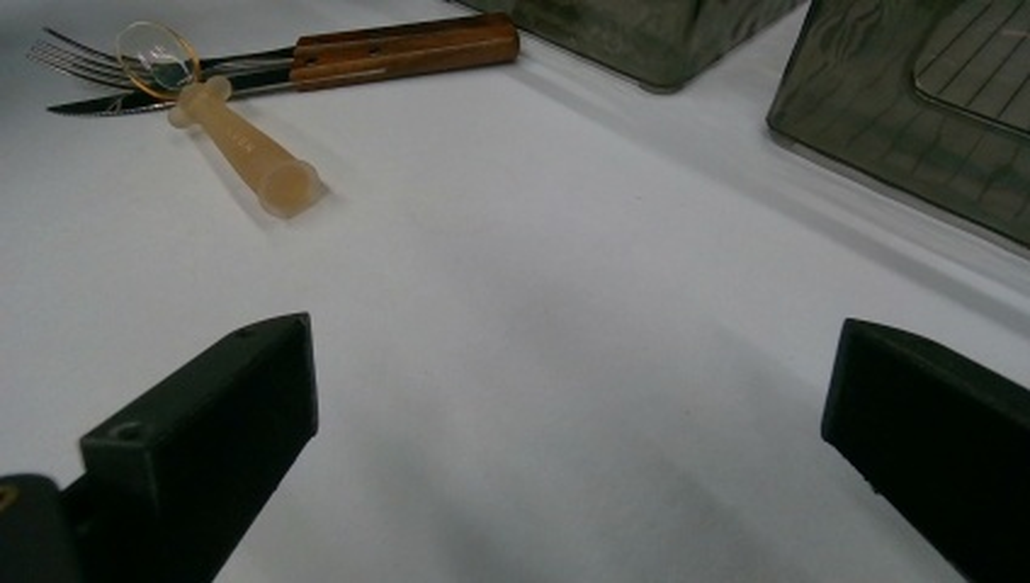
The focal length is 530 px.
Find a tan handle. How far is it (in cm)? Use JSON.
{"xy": [365, 54], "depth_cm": 22.4}
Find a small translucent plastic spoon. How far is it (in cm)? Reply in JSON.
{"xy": [159, 61], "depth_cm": 24.7}
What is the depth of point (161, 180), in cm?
19.5
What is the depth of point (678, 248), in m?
0.16
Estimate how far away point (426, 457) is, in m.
0.13
